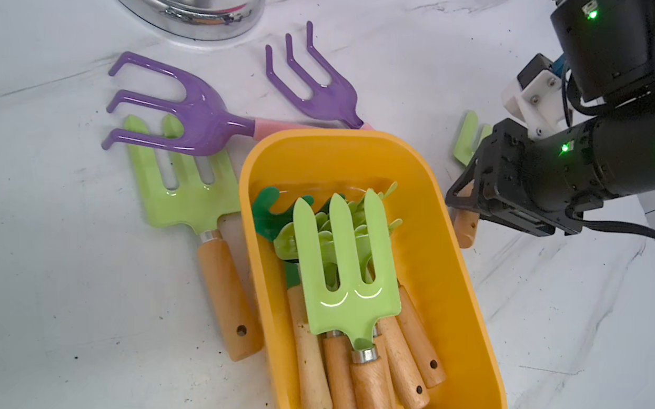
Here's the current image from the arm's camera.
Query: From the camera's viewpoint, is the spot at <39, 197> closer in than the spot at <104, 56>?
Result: yep
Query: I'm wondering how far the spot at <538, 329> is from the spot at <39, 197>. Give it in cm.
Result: 46.1 cm
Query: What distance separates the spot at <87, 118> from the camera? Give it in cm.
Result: 26.6 cm
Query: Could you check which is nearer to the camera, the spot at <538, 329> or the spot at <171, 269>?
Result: the spot at <171, 269>
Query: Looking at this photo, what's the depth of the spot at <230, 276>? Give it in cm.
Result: 24.2 cm
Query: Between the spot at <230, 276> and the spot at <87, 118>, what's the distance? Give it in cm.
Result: 15.2 cm
